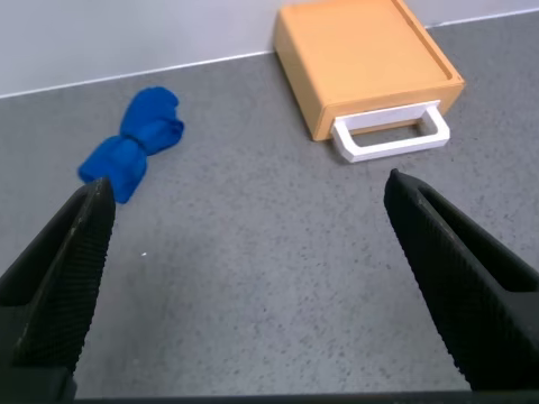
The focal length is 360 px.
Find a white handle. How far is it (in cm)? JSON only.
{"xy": [348, 122], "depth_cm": 48.6}
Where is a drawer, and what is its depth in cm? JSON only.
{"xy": [366, 63], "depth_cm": 50.0}
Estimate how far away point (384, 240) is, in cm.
44.5
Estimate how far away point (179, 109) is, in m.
0.564
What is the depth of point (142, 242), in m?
0.452
